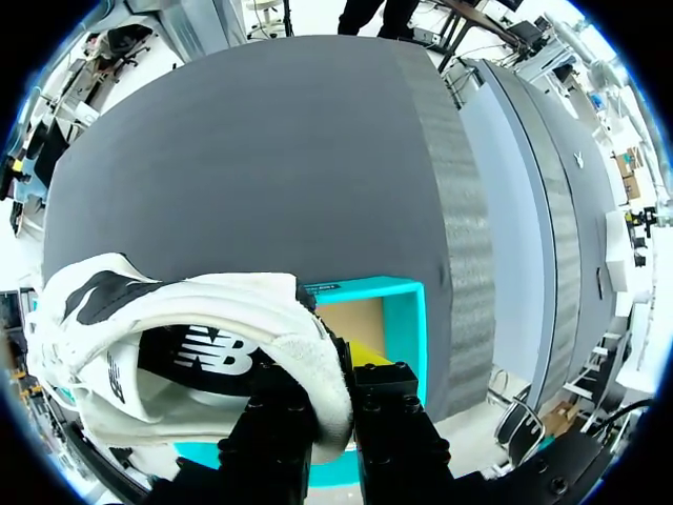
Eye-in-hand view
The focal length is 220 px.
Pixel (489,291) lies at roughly 37 cm from the camera.
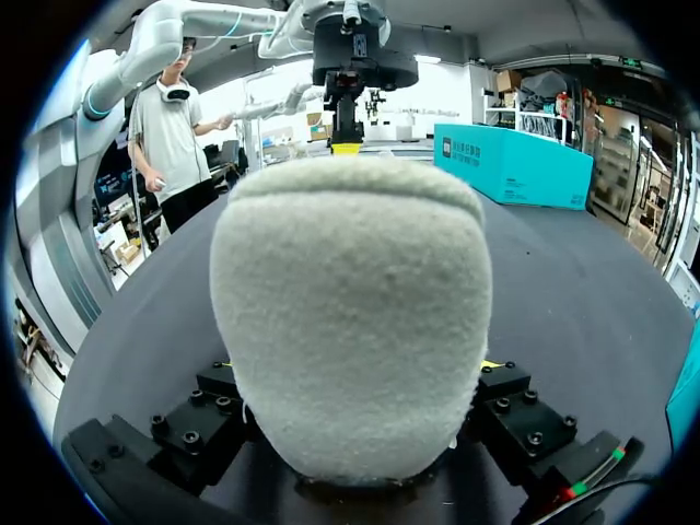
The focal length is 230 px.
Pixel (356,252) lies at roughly 4 cm from the camera.
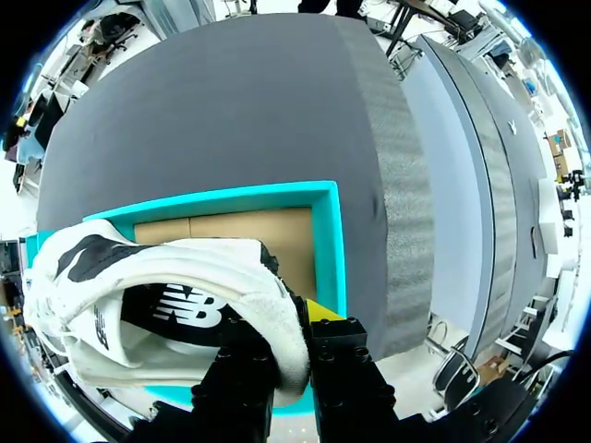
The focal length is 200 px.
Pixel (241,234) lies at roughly 31 cm from the camera.
